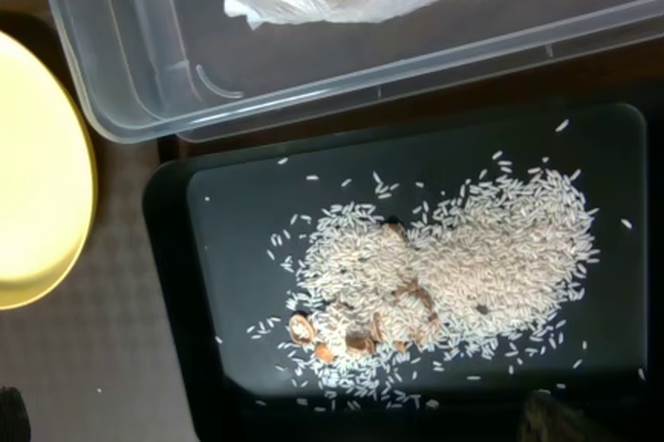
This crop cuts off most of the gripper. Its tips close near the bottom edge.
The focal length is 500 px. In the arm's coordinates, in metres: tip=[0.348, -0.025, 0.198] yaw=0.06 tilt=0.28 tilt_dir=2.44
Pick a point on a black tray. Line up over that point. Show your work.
Black tray: pixel (643, 136)
Going straight down, the gripper lands at: (341, 231)
Offset right in the image ≈ 0.149 m
Offset up in the image ≈ 0.055 m
Image right, in the arm's axes = (cos(yaw), sin(yaw)) = (cos(0.06), sin(0.06)) = (0.998, 0.060)
Image up, in the arm's axes = (-sin(yaw), cos(yaw)) = (-0.060, 0.998)
Move = offset right × image right + offset up × image up = 0.149 × (0.998, 0.060) + 0.055 × (-0.060, 0.998) = (0.145, 0.064) m
Goal = tip + move = (0.348, -0.025) + (0.145, 0.064) = (0.493, 0.039) m
Length of the move = √(0.145² + 0.064²) = 0.158 m
Lined up before moving (within 0.02 m)? 0.158 ≥ 0.02, so no
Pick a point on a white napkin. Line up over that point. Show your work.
White napkin: pixel (279, 8)
Going straight down, the gripper lands at: (341, 231)
Offset right in the image ≈ -0.033 m
Offset up in the image ≈ 0.117 m
Image right, in the arm's axes = (cos(yaw), sin(yaw)) = (cos(0.06), sin(0.06)) = (0.998, 0.060)
Image up, in the arm's axes = (-sin(yaw), cos(yaw)) = (-0.060, 0.998)
Move = offset right × image right + offset up × image up = -0.033 × (0.998, 0.060) + 0.117 × (-0.060, 0.998) = (-0.040, 0.115) m
Goal = tip + move = (0.348, -0.025) + (-0.040, 0.115) = (0.308, 0.090) m
Length of the move = √((-0.040)² + 0.115²) = 0.122 m
Lined up before moving (within 0.02 m)? 0.122 ≥ 0.02, so no
